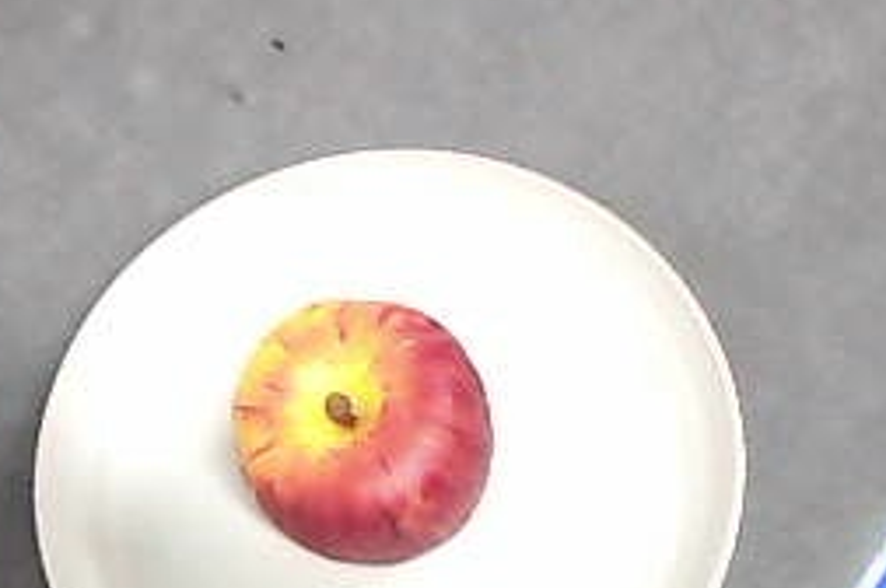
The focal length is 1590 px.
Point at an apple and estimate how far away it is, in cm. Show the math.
Pixel: (362, 404)
Edges: (364, 302), (364, 561)
Size in the image = 561 - 302 = 259 px
Real size: about 7.2 cm
Depth = focal length * real size / size in the image = 1590 * 7.2 / 259 = 44.2 cm
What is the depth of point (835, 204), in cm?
49.6
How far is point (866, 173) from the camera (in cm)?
50.0
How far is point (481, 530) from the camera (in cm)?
45.6
